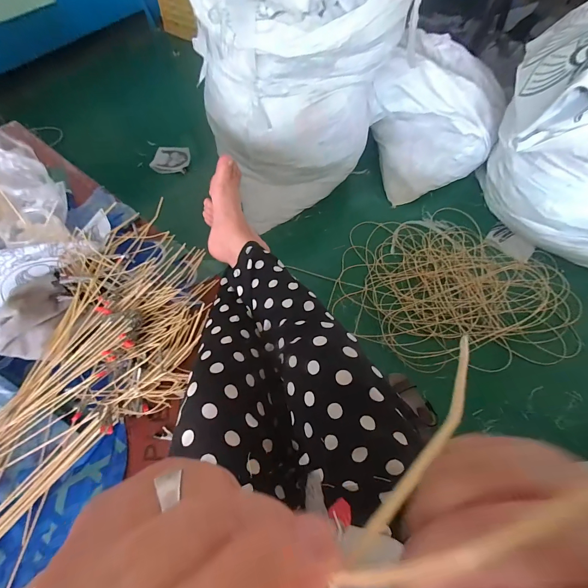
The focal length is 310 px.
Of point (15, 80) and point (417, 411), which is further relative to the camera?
point (15, 80)

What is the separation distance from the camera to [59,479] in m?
0.46

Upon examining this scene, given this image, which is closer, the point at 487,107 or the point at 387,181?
the point at 487,107

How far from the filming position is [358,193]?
5.783 ft

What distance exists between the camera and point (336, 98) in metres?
1.19

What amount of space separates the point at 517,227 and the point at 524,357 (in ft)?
2.10

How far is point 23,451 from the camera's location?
46.2 cm

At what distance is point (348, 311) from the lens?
1383mm

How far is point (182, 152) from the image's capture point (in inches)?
71.39

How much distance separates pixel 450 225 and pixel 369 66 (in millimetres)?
815

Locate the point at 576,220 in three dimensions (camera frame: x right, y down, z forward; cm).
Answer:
(112.9, -29.0, 130.5)

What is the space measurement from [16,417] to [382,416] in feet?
1.81

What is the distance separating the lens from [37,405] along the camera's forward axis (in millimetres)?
474

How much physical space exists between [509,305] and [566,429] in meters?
0.52

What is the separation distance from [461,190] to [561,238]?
1.697 feet

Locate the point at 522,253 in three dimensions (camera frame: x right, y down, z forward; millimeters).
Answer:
(1107, -193, 1561)

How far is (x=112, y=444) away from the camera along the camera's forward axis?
486 millimetres

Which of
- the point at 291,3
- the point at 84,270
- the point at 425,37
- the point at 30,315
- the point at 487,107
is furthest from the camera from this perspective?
the point at 425,37

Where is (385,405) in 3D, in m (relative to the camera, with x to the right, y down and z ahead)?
(0.109, 0.135, 0.369)

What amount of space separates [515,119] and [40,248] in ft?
5.37

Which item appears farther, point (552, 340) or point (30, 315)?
point (552, 340)

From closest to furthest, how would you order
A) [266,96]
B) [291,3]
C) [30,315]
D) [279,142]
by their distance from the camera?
[30,315]
[291,3]
[266,96]
[279,142]

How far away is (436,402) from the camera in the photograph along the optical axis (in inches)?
46.58
